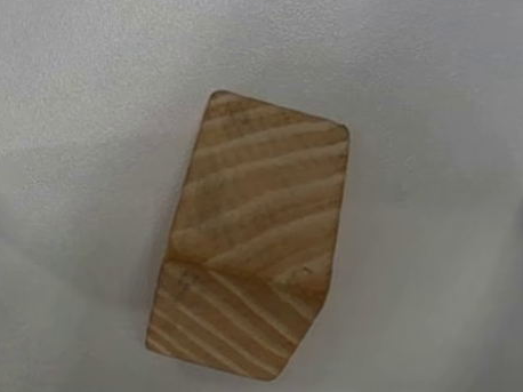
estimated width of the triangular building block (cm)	2.4
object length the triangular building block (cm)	4.6
